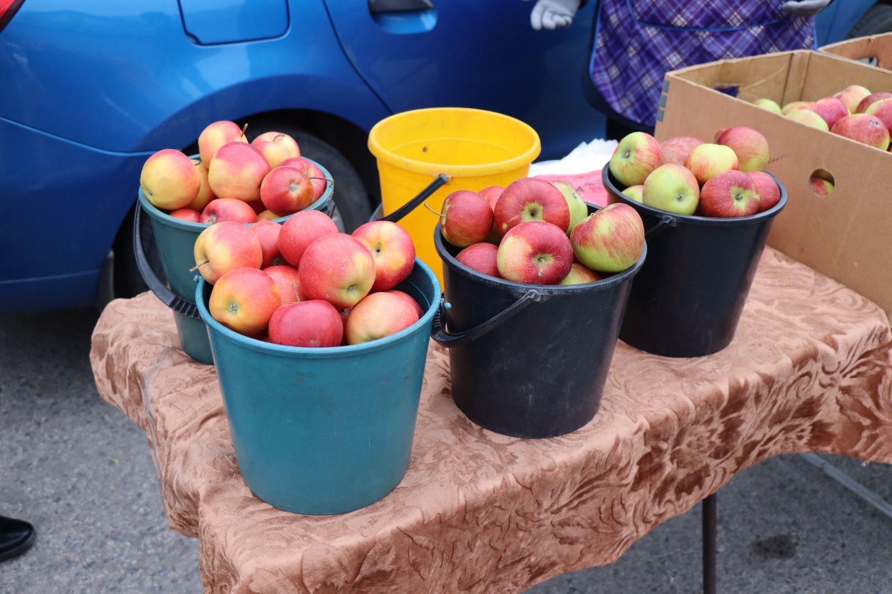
Side to side, the width of the teal plastic bucket seen at (324,408) is about 0.24 m.
The black plastic bucket seen at (528,346) measures 0.22 m across.
Edge to edge, the yellow plastic bucket seen at (449,155) spans 0.26 m.
In the real world, the longest dimension of the red apple seen at (307,325) is about 0.08 m.
